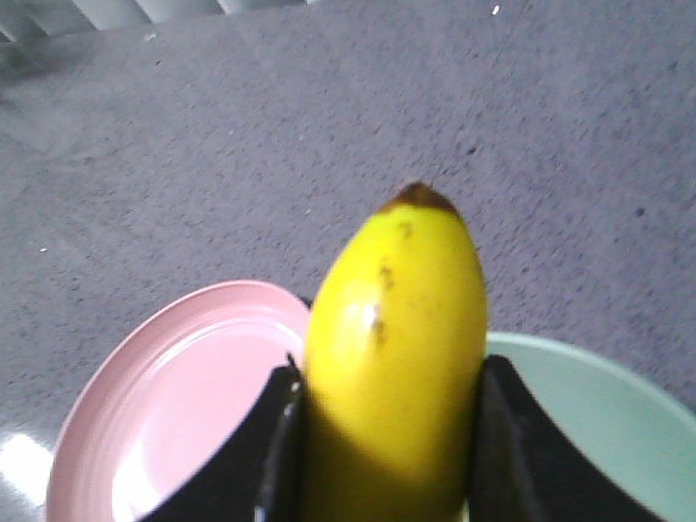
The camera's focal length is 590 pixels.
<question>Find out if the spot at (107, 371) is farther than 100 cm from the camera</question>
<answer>no</answer>
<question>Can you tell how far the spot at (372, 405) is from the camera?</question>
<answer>9.5 cm</answer>
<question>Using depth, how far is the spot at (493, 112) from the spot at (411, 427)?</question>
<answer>39.5 cm</answer>
